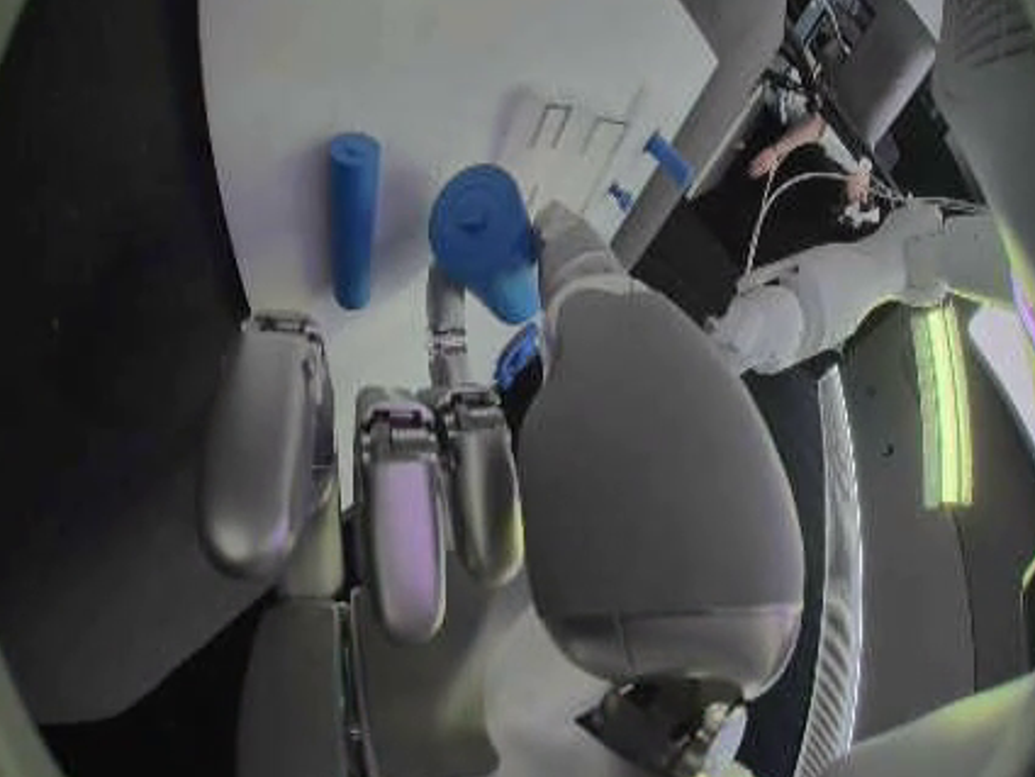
### I need the length of the blue rod at (x=354, y=220). Reply in plain English.
4.8cm or so.

